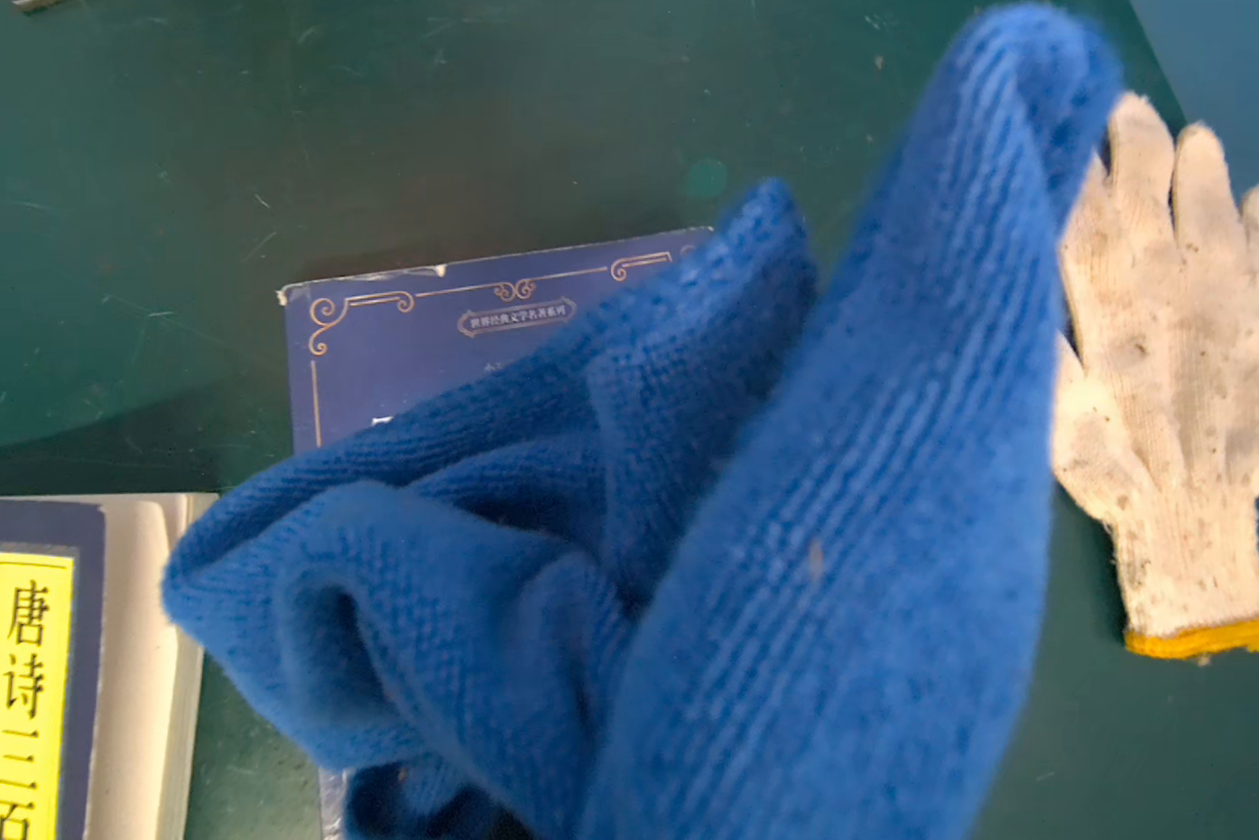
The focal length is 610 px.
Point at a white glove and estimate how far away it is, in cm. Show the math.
Pixel: (1177, 392)
Endpoints: (1155, 110), (1178, 659)
Size in the image = sqrt((1178 - 1155)^2 + (659 - 110)^2) = 549 px
Actual size ≈ 22.0 cm
Distance from the camera = focal length * actual size / size in the image = 610 * 22.0 / 549 = 24.4 cm
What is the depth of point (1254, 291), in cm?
25.9
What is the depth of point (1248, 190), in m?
0.281
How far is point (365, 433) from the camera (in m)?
0.099
